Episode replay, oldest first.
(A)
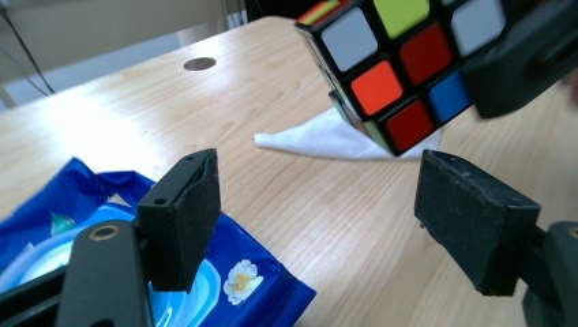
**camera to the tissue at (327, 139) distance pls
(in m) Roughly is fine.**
~0.29 m

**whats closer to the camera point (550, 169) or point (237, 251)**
Point (237, 251)

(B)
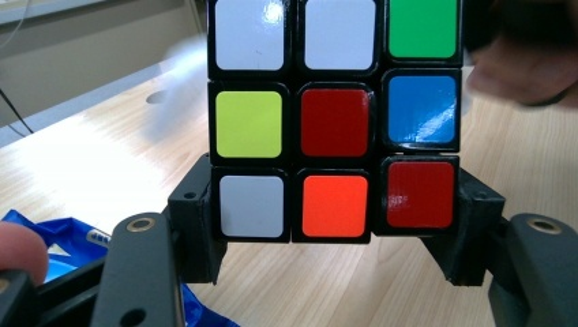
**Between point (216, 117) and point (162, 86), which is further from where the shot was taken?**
Point (162, 86)

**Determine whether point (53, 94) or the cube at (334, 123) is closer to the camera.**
The cube at (334, 123)

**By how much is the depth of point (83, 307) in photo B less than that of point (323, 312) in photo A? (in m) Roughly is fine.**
0.11 m

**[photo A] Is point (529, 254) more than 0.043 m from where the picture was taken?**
Yes

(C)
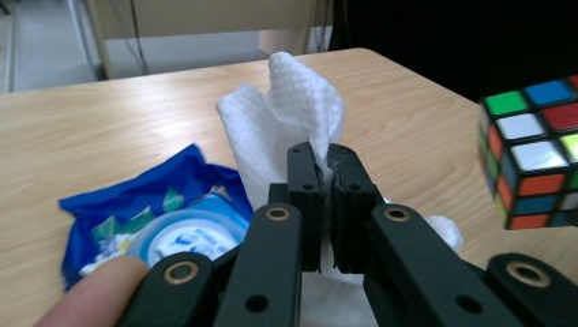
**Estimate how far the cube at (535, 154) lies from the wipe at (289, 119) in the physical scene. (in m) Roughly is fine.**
~0.12 m

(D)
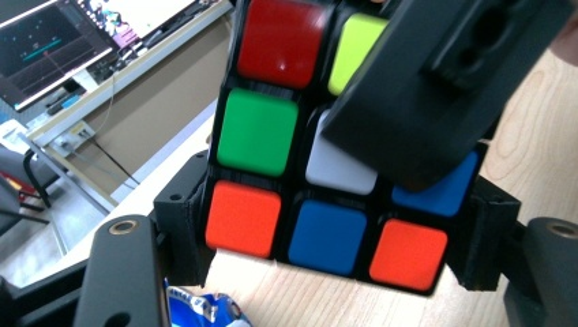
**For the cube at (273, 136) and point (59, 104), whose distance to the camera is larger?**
Point (59, 104)

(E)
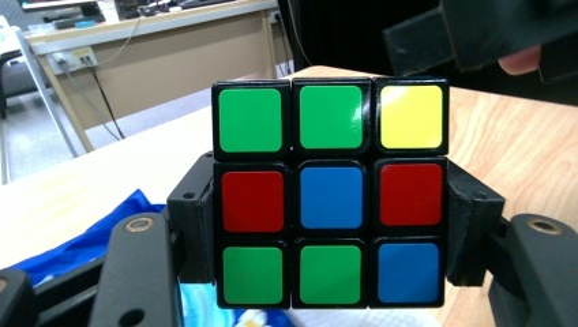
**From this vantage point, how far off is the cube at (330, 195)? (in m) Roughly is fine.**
~0.08 m

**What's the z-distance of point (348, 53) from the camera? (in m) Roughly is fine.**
~1.32 m

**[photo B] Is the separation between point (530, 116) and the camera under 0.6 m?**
Yes

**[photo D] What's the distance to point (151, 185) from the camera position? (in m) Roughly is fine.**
~0.46 m

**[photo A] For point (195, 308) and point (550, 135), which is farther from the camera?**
Point (550, 135)

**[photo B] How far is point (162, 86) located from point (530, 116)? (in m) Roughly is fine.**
~0.49 m

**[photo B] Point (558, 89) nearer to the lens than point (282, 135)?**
No

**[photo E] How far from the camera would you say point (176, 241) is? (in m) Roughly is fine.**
~0.07 m

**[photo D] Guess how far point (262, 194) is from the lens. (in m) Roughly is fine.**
~0.07 m

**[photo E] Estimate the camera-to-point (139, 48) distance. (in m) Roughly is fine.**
~1.40 m

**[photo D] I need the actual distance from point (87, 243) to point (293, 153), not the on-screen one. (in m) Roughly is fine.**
~0.47 m

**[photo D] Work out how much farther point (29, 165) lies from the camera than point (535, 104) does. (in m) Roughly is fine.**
~2.59 m

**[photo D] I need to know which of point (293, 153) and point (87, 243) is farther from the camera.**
Point (87, 243)

